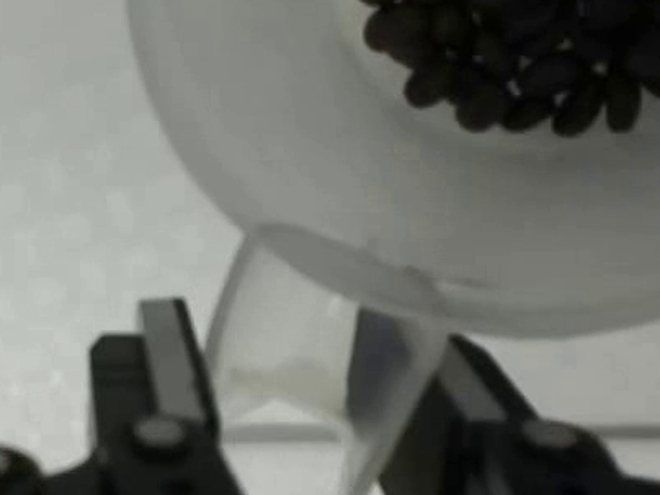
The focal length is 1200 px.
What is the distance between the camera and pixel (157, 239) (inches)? Relative to the camera, pixel (157, 239) sits at a depth of 10.0 in.
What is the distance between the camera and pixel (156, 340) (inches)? Relative to the camera, pixel (156, 340) sits at a depth of 6.2 in.
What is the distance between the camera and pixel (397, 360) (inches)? Relative to the camera, pixel (397, 360) sits at a depth of 6.1 in.
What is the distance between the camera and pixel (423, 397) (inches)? Relative to the camera, pixel (423, 397) sits at a depth of 5.9 in.
